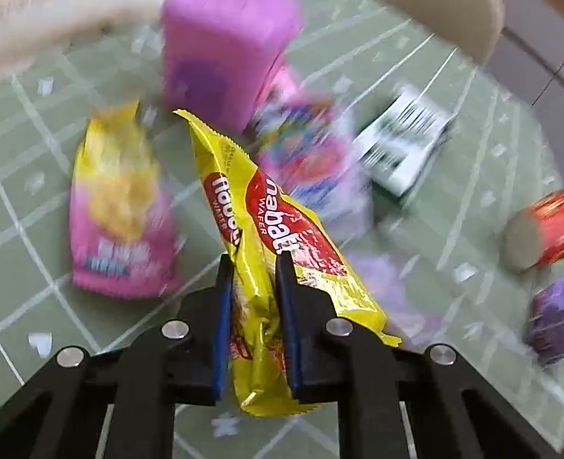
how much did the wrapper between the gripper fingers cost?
Can't tell its price from the photo.
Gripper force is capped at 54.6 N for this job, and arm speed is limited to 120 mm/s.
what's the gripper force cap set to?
54.6 N
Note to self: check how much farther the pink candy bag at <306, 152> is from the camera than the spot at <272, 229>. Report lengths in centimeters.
Around 9.4 cm, I think.
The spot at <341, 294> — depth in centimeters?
Close to 12.5 cm.
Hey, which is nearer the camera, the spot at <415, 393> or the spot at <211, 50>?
The spot at <415, 393> is nearer.
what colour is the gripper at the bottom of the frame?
The gripper is black.
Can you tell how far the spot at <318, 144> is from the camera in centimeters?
Its depth is about 22.2 cm.
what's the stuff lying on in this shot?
a patterned, checked cloth-like surface
